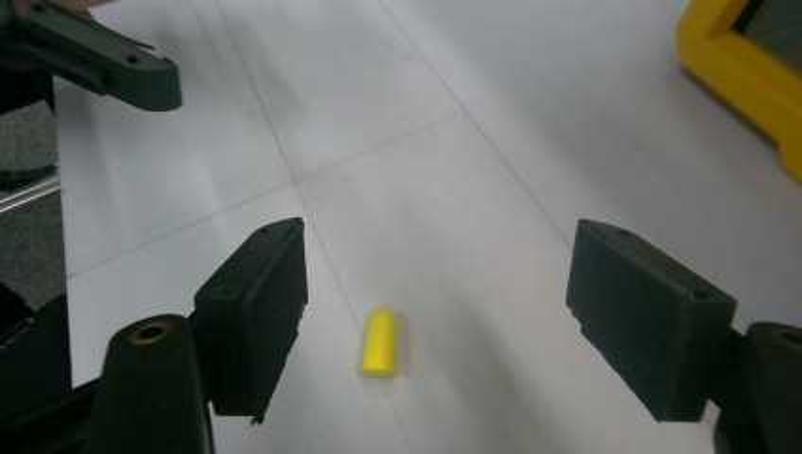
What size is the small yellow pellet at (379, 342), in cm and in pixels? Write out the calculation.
Physical span ≈ 2.5 cm
Edge pixels: (379, 307), (379, 377)
Span in the image = 377 − 307 = 70 px
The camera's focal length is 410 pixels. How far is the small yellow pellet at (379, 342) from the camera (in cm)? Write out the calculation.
Distance = focal length × physical span ÷ span in the image = 410 × 2.5 ÷ 70 = 14.6 cm
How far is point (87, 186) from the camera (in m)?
0.203
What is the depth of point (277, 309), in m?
0.078
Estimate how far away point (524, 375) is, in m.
0.149
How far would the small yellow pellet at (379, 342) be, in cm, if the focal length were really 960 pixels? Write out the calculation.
Distance = focal length × physical span ÷ span in the image = 960 × 2.5 ÷ 70 = 34.3 cm
